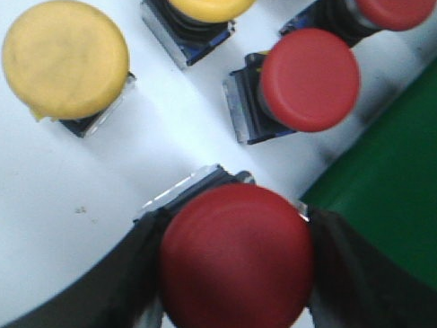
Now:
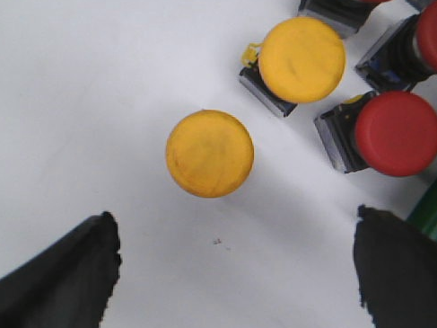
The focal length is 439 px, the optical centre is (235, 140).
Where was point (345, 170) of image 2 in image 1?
[249, 139]
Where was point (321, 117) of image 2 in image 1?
[231, 74]
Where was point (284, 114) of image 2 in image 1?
[188, 62]
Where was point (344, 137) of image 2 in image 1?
[252, 92]
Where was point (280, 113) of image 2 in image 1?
[183, 61]
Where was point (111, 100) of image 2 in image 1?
out of view
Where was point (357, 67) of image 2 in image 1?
[281, 32]
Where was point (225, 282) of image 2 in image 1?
[80, 263]
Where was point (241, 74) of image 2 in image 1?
[143, 1]
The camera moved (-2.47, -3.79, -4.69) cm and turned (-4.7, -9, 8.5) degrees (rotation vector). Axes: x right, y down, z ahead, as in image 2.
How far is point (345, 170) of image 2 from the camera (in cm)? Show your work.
In image 1: (249, 139)
Lens distortion: small
Corrected for the turn = (249, 139) rotated by (4.7, 9, -8.5) degrees = (316, 95)
Disparity in y = 95 - 170 = -75 px
Pixels from centre = 95 - 140 = -45 px
Depth = (focal length * move down - pixels from centre * move ahead) / disparity = (439 * (-3.79) - (-45) * (-4.69)) / (-75) = (-1663.81 - 211.05) / (-75) = -1874.86 / (-75) = 25.0 cm
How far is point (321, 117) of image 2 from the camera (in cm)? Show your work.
In image 1: (231, 74)
Lens distortion: small
Corrected for the turn = (231, 74) rotated by (4.7, 9, -8.5) degrees = (288, 32)
Disparity in y = 32 - 117 = -85 px
Pixels from centre = 32 - 140 = -108 px
Depth = (focal length * move down - pixels from centre * move ahead) / disparity = (439 * (-3.79) - (-108) * (-4.69)) / (-85) = (-1663.81 - 506.52) / (-85) = -2170.33 / (-85) = 25.5 cm
